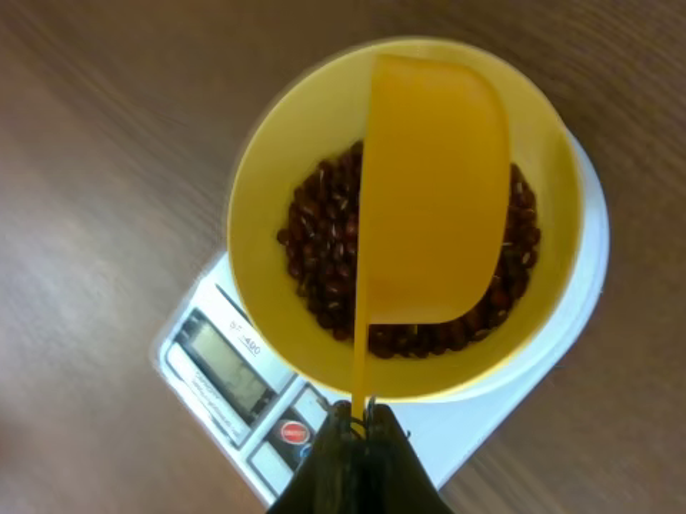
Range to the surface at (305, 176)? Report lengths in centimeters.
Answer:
roughly 19.7 centimeters
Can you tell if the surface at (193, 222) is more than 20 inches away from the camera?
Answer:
no
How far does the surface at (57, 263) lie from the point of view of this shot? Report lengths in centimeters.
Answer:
roughly 32.0 centimeters
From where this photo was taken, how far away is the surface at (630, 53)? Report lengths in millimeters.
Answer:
roughly 208 millimeters
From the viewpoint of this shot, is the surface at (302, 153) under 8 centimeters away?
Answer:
no
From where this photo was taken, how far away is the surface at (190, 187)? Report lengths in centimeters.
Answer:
roughly 28.8 centimeters
